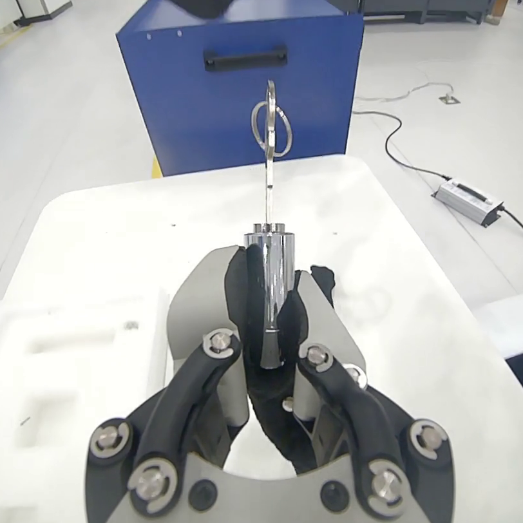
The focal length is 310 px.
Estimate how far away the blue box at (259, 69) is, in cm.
54.8
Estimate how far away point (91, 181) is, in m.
1.622
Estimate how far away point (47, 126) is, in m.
2.069
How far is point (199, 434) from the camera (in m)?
0.077
